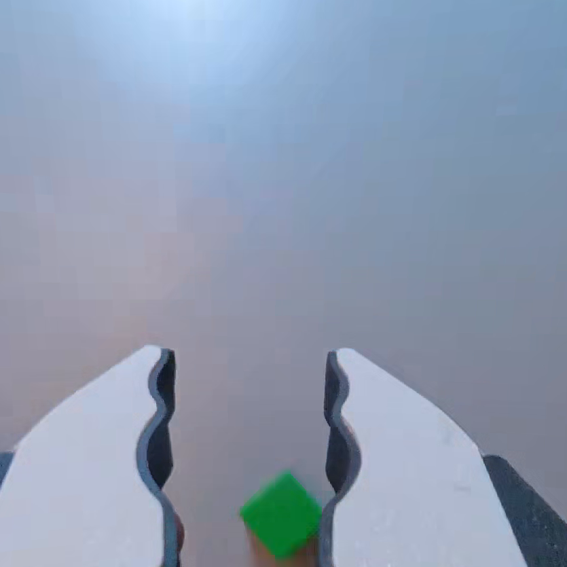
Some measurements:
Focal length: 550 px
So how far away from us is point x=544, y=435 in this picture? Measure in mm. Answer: 226 millimetres
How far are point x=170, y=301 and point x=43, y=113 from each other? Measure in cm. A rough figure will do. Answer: 11 centimetres
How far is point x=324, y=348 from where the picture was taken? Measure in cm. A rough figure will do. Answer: 24 centimetres
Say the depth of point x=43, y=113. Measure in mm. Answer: 273 millimetres
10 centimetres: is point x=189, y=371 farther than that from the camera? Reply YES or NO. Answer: YES
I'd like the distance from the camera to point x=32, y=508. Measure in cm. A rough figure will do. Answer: 7 centimetres
